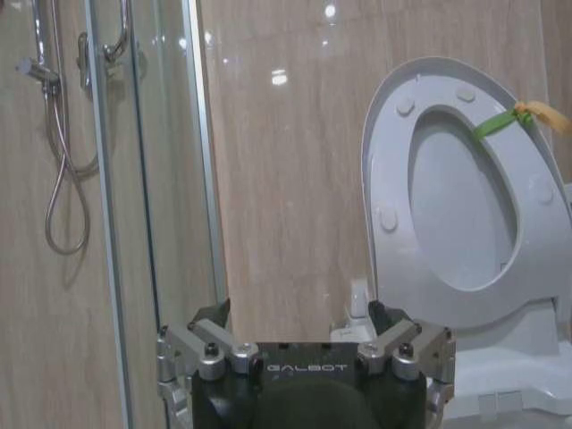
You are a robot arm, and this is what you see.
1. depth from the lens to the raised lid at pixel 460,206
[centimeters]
About 64 cm
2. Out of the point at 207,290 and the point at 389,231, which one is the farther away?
The point at 207,290
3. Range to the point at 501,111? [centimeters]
About 61 cm
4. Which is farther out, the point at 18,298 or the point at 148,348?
The point at 18,298
